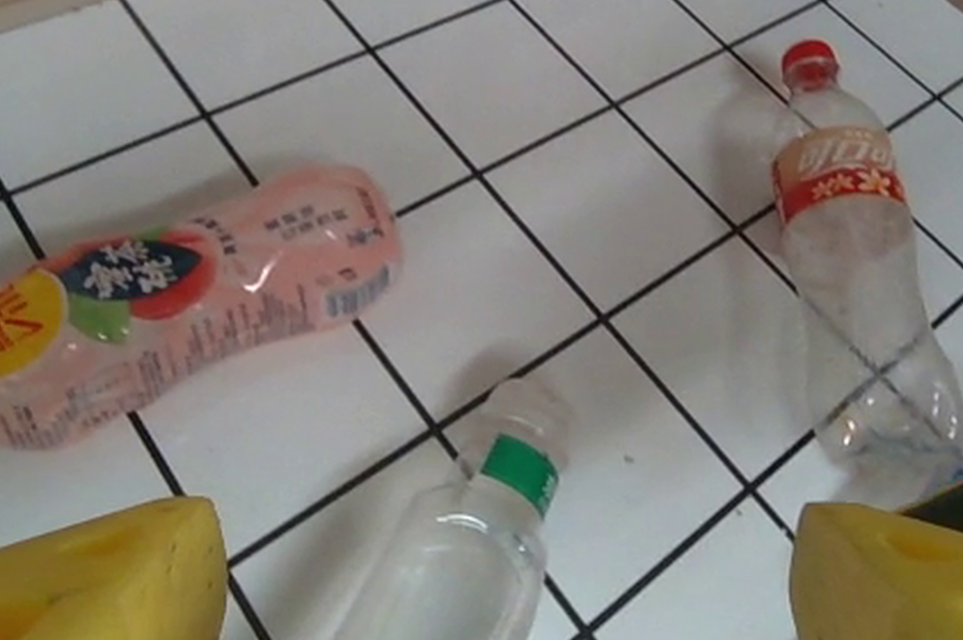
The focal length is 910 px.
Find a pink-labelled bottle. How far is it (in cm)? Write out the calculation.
Pixel: (65, 348)
Edges: (81, 245), (148, 400)
Apparent span = sqrt((148 - 81)^2 + (400 - 245)^2) = 169 px
Real span ≈ 6.3 cm
Distance from the camera = focal length * real span / apparent span = 910 * 6.3 / 169 = 33.9 cm
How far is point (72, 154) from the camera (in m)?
0.43
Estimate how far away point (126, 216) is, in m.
0.42
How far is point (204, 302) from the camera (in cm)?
34.0
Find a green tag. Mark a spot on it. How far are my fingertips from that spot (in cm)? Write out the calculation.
Where the fingertips would meet: pixel (507, 544), depth ≈ 9.4 cm
Green tag: pixel (511, 462), depth ≈ 33.6 cm
Ahead = object depth - fingertip depth = 33.6 - 9.4 = 24.2 cm
Right of the fingertips ≈ 0.5 cm
Down from the fingertips ≈ 5.8 cm
Total distance = sqrt(ahead^2 + right^2 + down^2) = sqrt(24.2^2 + 0.5^2 + 5.8^2) = 24.9 cm
